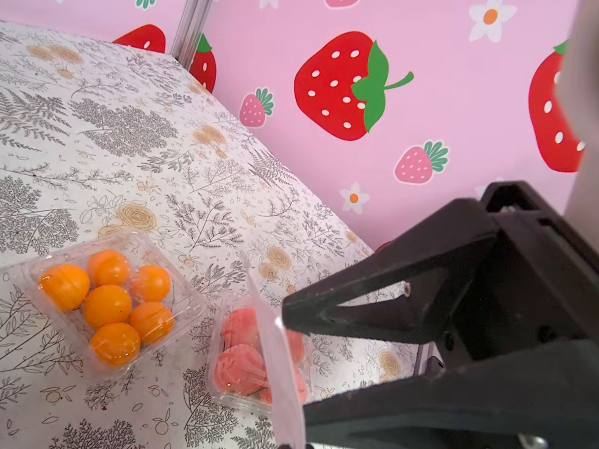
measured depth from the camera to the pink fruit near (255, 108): 72.1 centimeters
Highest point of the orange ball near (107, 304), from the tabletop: 3.2 centimeters
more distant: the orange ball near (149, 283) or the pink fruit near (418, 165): the pink fruit
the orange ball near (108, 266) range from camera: 26.6 centimeters
